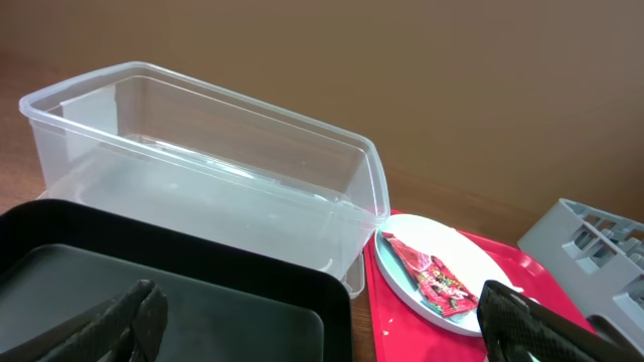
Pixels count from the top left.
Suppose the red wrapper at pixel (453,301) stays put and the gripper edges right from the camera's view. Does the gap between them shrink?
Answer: Yes
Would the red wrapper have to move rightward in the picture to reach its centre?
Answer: No
